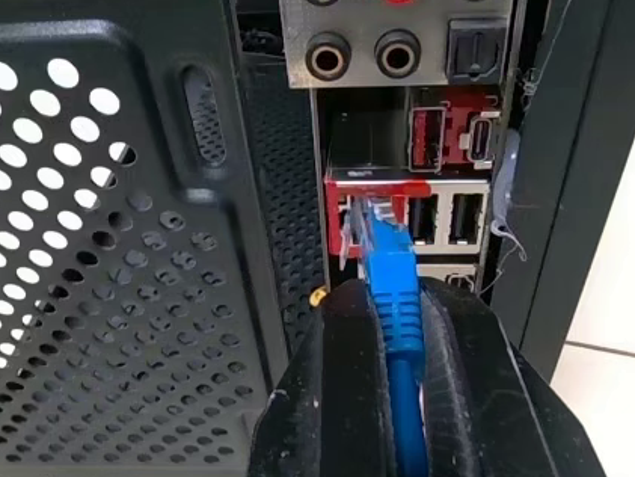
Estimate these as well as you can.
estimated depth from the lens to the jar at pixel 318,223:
not in the image
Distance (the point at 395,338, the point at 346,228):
4 centimetres
